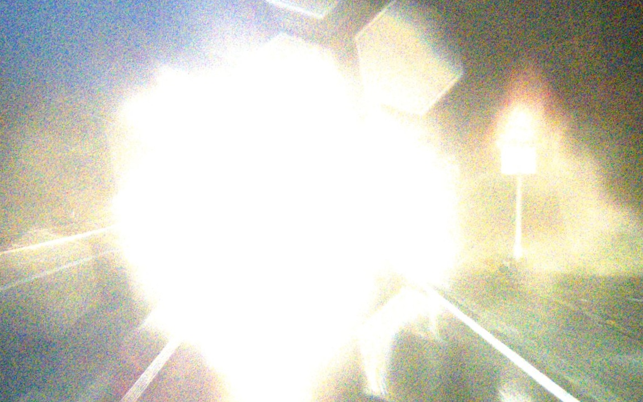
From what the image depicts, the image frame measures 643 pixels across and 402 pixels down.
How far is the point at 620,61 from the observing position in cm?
1971

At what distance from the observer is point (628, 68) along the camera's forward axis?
66.5 ft

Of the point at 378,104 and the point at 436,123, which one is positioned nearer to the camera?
the point at 436,123

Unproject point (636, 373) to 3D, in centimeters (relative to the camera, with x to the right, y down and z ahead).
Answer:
(275, 144, 779)

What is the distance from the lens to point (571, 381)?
7539 mm

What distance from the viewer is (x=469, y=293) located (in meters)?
13.8

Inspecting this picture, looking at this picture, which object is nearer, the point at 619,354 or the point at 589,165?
the point at 619,354

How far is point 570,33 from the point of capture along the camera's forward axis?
1937cm

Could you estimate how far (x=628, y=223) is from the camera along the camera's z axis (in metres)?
16.0

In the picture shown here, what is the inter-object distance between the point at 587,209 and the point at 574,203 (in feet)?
1.56

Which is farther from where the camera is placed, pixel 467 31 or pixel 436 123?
pixel 436 123

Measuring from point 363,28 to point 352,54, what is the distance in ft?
10.2

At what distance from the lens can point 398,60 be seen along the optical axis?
4794cm

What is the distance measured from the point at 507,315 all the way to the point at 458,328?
80 cm

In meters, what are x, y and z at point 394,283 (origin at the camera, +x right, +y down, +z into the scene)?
(4.03, 4.31, 49.81)

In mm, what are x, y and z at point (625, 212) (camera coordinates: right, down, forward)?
(5511, 204, 16102)

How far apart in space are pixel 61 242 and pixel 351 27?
94.7 feet

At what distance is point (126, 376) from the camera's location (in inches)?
302

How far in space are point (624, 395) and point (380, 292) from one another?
141 feet

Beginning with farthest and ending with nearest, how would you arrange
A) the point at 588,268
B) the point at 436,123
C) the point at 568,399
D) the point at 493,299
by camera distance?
the point at 436,123, the point at 588,268, the point at 493,299, the point at 568,399

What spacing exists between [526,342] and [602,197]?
25.3ft

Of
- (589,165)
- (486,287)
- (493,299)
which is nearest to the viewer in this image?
(493,299)

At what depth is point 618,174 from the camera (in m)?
16.6
